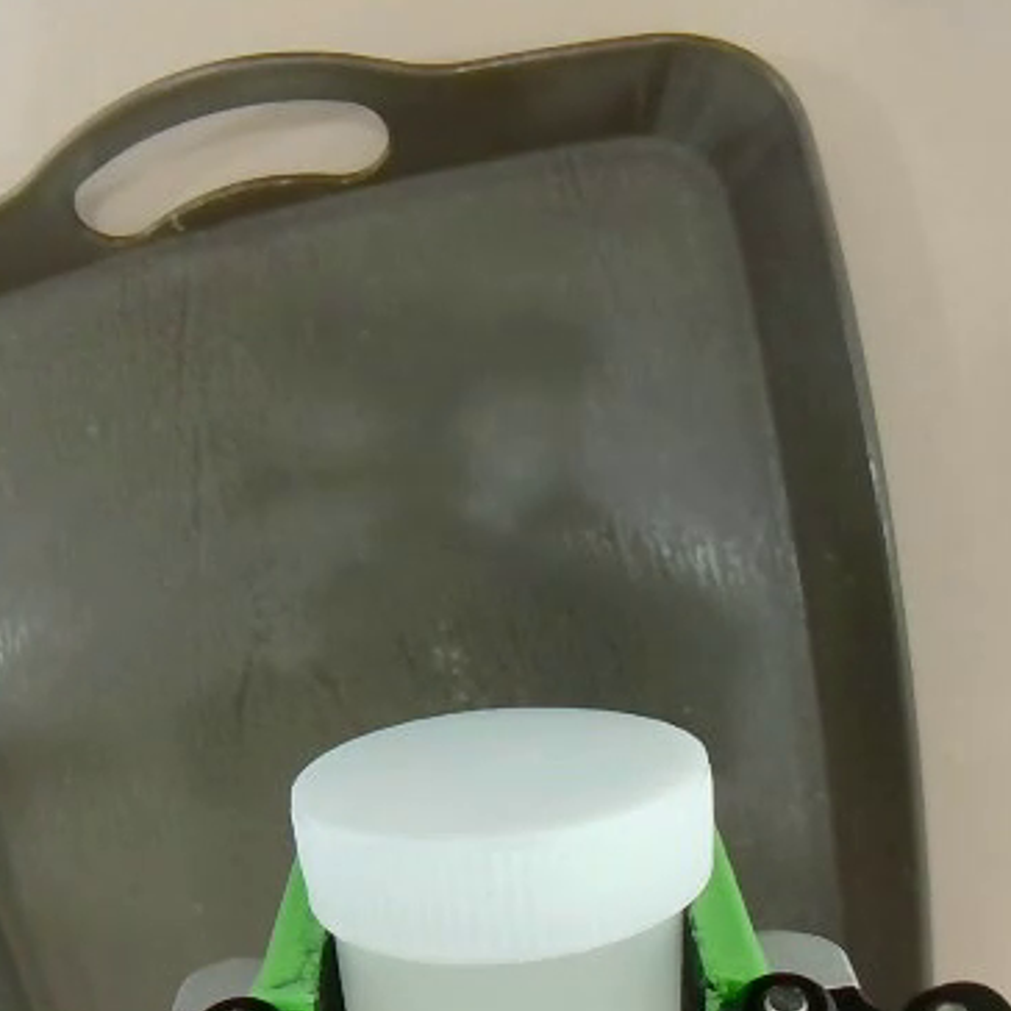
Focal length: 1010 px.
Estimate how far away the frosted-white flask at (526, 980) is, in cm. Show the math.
Real size: about 4.2 cm
Opposite edges: (345, 994), (680, 970)
Size in the image = sqrt((680 - 345)^2 + (994 - 970)^2) = 336 px
Distance = focal length * real size / size in the image = 1010 * 4.2 / 336 = 12.6 cm
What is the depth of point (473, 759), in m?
0.135
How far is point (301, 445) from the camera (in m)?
0.248
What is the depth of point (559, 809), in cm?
11.6
